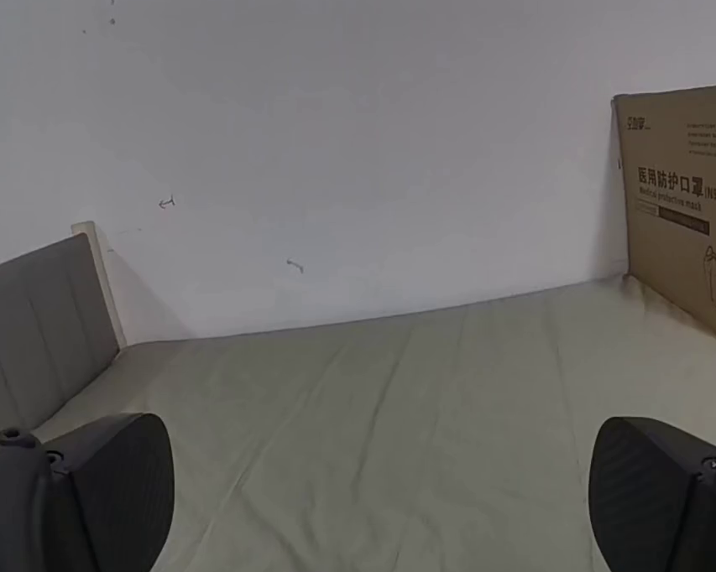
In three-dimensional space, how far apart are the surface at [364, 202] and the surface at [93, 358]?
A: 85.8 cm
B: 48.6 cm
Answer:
A
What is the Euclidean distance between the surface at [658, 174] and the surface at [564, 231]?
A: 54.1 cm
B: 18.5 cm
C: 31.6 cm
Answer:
C
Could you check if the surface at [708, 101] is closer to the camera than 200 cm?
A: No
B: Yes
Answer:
B
